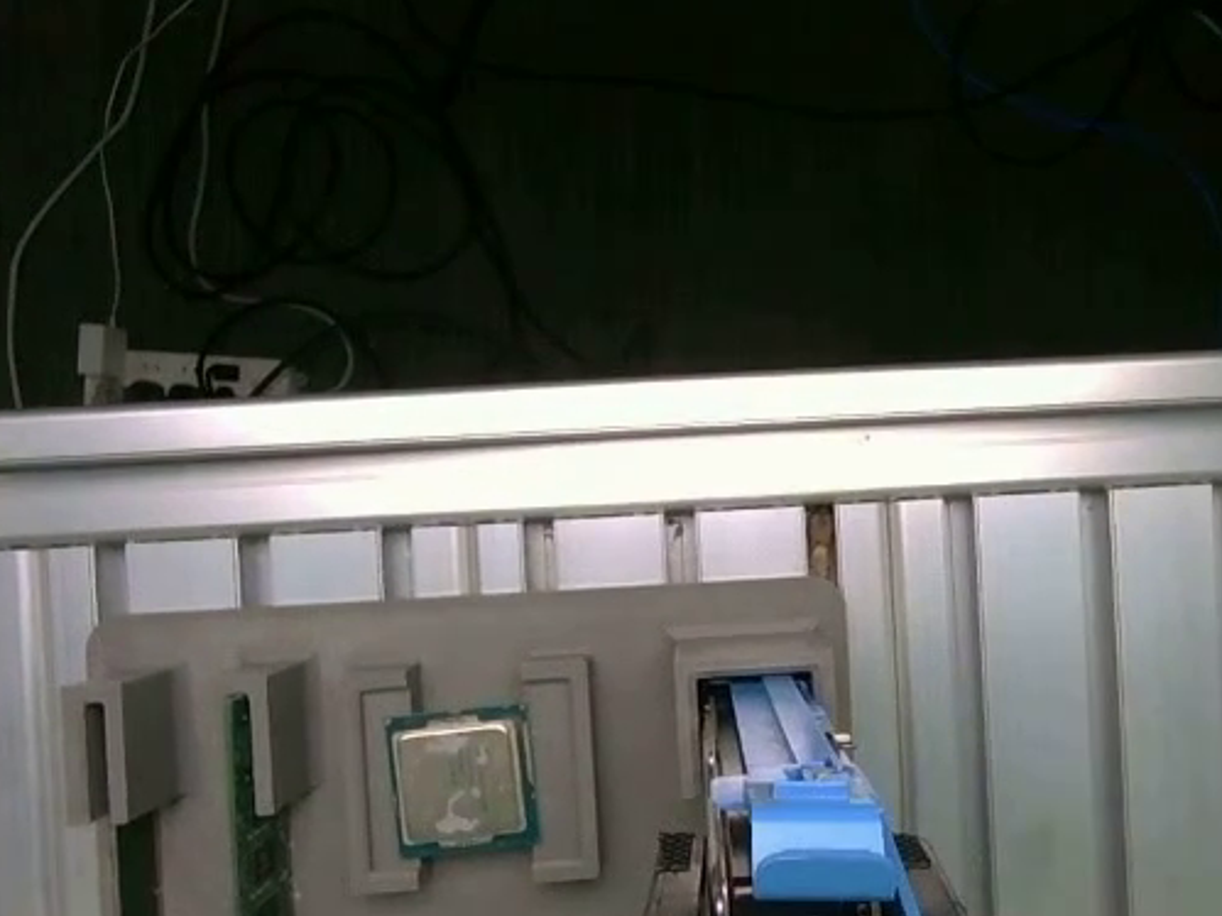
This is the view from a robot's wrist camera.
Determine the physical width of the chip. (in mm) Answer in JSON.
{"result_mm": 37}
The grey tray or the disk, farther from camera? Answer in JSON.
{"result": "grey tray"}
In three-dimensional space, how far apart are the disk at x=824, y=865 and the chip at x=461, y=782? (in mm) Answer in JSON.
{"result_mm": 155}
